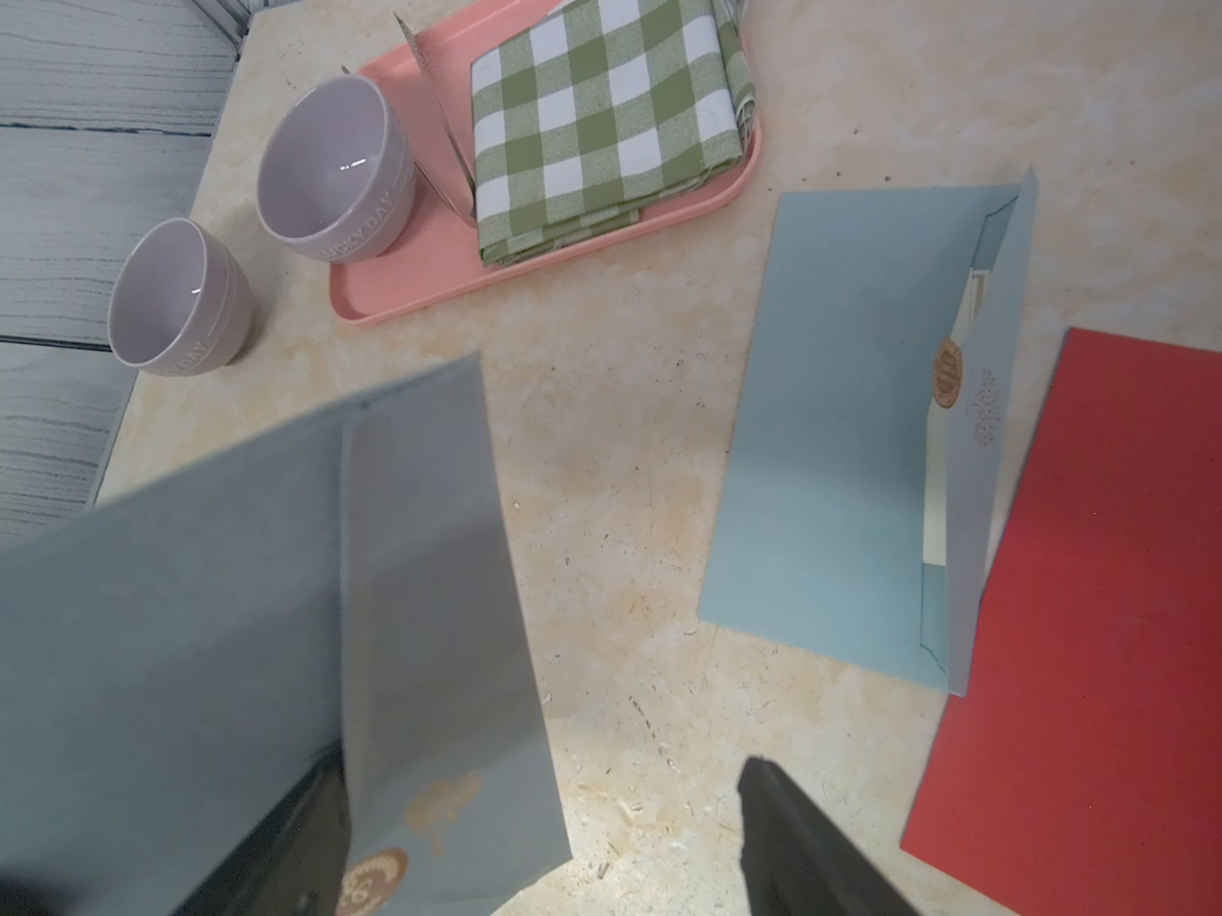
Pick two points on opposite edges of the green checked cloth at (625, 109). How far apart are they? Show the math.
True size: about 17.8 cm
Edge pixels: (474, 123), (753, 99)
Size in pixels = sqrt((753 - 474)^2 + (123 - 99)^2) = 280 px
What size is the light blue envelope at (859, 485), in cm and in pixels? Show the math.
True size: about 21.8 cm
Edge pixels: (831, 656), (910, 190)
Size in pixels = sqrt((910 - 831)^2 + (656 - 190)^2) = 473 px
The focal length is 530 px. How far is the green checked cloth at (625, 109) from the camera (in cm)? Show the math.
Depth = focal length * true size / size in pixels = 530 * 17.8 / 280 = 33.7 cm
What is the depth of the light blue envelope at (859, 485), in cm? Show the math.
Depth = focal length * true size / size in pixels = 530 * 21.8 / 473 = 24.4 cm
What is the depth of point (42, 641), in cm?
6.1
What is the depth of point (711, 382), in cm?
28.7
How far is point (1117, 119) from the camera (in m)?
0.239
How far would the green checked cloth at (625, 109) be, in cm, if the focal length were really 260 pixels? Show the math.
Depth = focal length * true size / size in pixels = 260 * 17.8 / 280 = 16.5 cm
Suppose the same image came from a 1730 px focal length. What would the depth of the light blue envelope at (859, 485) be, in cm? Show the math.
Depth = focal length * true size / size in pixels = 1730 * 21.8 / 473 = 79.7 cm
